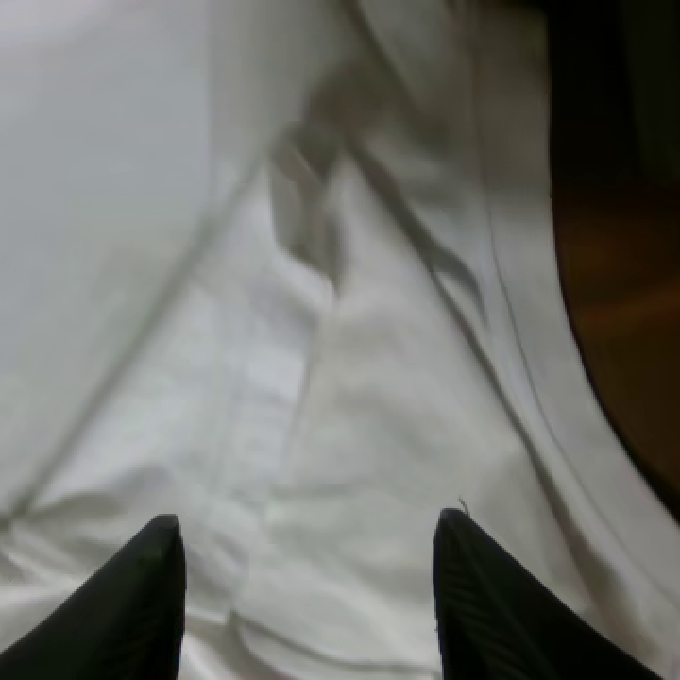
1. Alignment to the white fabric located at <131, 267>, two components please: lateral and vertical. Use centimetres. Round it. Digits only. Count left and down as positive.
(+6, -1)
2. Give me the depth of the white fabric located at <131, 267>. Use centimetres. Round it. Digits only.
20
